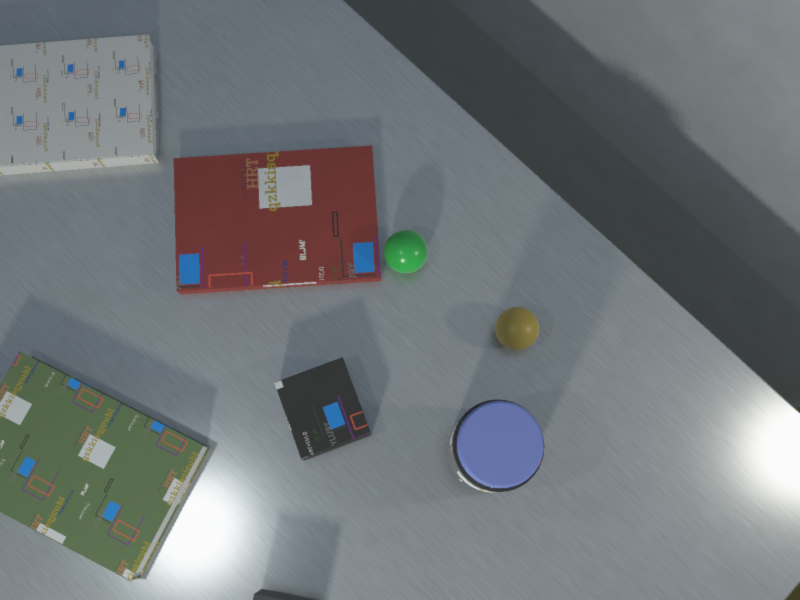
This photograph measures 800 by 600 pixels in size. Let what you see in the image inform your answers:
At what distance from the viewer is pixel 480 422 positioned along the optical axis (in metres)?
0.827

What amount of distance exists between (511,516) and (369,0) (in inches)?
36.19

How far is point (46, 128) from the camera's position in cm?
97.8

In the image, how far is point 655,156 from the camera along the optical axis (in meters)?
1.191

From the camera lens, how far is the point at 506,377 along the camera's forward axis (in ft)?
3.121

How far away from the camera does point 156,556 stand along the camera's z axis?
0.915 m

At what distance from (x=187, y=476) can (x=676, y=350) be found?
49.6 cm

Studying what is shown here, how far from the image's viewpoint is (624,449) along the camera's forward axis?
937 mm

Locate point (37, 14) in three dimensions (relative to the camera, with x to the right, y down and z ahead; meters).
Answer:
(-0.391, -0.308, 1.031)

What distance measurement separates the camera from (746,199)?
1104mm

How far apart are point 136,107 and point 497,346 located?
1.454ft

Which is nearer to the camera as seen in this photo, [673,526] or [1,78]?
[673,526]

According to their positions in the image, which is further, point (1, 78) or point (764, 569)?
point (1, 78)

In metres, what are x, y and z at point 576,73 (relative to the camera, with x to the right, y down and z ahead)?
(0.218, -0.280, 1.183)

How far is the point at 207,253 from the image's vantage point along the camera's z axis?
0.960 m

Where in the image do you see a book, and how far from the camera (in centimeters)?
[275,220], 96.7 centimeters

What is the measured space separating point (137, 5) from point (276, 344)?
1.325ft
